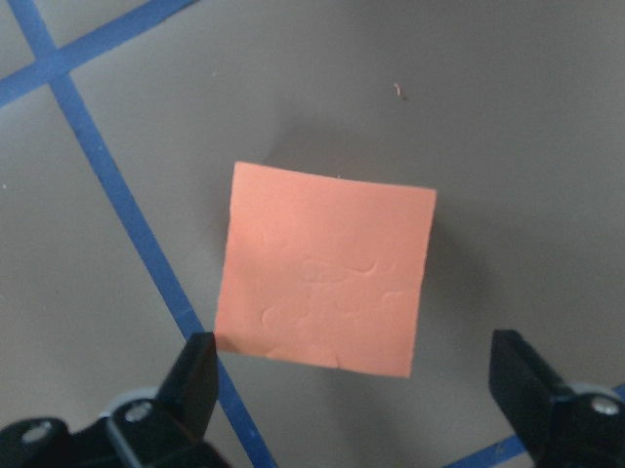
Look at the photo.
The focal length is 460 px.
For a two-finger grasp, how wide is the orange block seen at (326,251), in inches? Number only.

2.4

